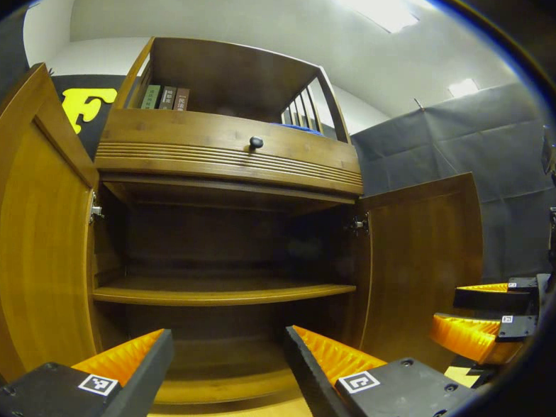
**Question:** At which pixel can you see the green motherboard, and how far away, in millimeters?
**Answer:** I don't see the green motherboard anywhere in the frame.

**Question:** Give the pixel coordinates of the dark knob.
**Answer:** (256,142)

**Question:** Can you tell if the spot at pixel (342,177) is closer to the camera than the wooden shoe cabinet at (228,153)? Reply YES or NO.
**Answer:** NO

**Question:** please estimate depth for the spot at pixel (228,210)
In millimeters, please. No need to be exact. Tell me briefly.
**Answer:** The spot at pixel (228,210) is at a depth of 732 mm.

